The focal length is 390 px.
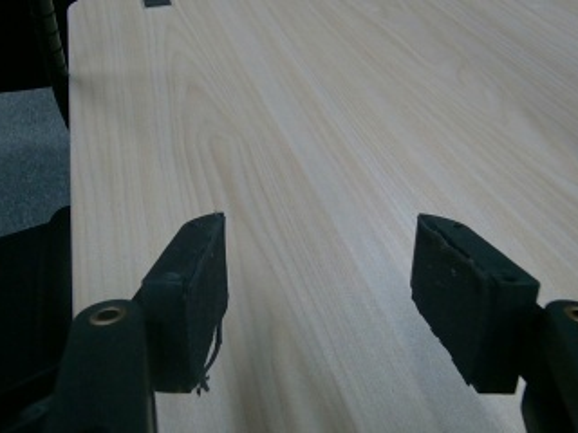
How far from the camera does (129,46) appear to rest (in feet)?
0.92

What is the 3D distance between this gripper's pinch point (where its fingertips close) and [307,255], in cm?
5.7

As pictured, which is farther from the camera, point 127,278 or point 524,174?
point 524,174

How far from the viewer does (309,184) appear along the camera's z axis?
196 mm

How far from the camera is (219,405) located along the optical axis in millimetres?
128

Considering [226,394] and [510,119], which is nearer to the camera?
[226,394]

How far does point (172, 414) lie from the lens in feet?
0.41

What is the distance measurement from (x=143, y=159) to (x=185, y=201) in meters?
0.04

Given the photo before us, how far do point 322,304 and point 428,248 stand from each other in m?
0.07

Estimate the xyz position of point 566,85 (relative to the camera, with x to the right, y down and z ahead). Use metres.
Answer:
(0.189, -0.089, 0.267)

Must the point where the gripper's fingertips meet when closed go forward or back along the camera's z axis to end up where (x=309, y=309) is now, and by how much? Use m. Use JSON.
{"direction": "forward", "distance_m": 0.040}

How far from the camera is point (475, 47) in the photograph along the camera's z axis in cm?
29.8

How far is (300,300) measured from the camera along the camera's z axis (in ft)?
0.51

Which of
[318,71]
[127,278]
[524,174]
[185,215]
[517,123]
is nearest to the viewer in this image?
[127,278]

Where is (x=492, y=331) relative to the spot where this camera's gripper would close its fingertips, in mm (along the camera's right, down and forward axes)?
(29, 13, -41)

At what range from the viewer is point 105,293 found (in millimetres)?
153

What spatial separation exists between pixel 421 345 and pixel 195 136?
0.15 metres

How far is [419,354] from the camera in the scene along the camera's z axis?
0.14 metres

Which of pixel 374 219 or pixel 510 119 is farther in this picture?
pixel 510 119

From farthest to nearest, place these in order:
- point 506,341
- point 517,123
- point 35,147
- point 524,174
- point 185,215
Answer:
point 35,147
point 517,123
point 524,174
point 185,215
point 506,341

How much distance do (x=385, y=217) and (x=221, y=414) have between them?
110 mm

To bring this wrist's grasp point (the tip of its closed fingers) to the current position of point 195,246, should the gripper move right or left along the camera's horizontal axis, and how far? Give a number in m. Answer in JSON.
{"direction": "left", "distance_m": 0.028}

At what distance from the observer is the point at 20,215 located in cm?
128.3

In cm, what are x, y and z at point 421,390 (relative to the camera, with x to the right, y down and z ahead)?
(4.6, 6.0, 13.4)

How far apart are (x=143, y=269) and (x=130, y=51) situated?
18.7 centimetres

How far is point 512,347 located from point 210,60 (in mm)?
257

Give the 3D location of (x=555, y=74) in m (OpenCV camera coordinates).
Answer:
(0.188, -0.100, 0.276)
